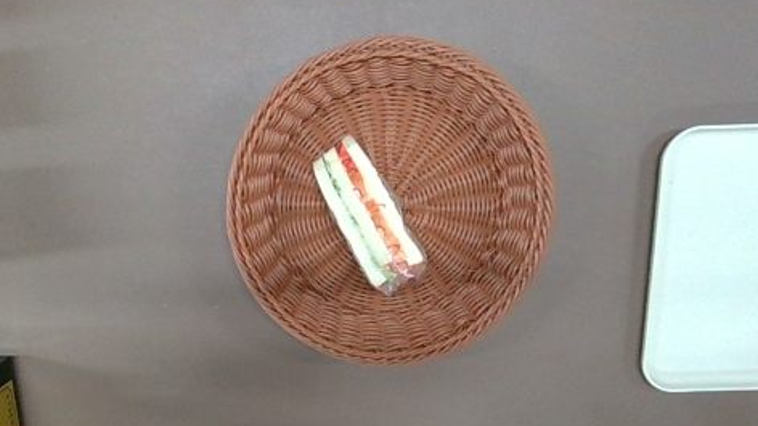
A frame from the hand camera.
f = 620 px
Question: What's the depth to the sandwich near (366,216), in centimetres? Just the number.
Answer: 52.6

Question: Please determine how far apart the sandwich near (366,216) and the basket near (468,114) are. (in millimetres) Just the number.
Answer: 148

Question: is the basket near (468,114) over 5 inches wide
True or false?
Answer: True

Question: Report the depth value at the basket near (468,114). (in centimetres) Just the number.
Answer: 57.4

